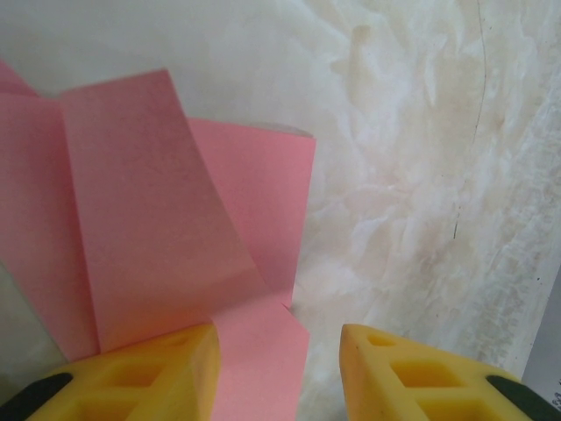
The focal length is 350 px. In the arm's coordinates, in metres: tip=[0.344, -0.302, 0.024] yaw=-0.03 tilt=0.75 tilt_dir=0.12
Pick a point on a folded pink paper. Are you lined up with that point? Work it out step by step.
Folded pink paper: pixel (140, 210)
Going straight down, the gripper lands at: (249, 318)
Error right in the picture ≈ -0.026 m
Error up in the picture ≈ 0.040 m
Picture right, in the arm's axes = (cos(yaw), sin(yaw)) = (cos(-0.03), sin(-0.03)) = (1.000, -0.030)
Picture up, in the arm's axes = (-sin(yaw), cos(yaw)) = (0.030, 1.000)
Move = error right × picture right + error up × picture up = -0.026 × (1.000, -0.030) + 0.040 × (0.030, 1.000) = (-0.025, 0.041) m
Target = tip + move = (0.344, -0.302) + (-0.025, 0.041) = (0.319, -0.261) m
Distance to move = √((-0.025)² + 0.041²) = 0.048 m
Lined up (within 0.02 m)? 0.048 ≥ 0.02, so no
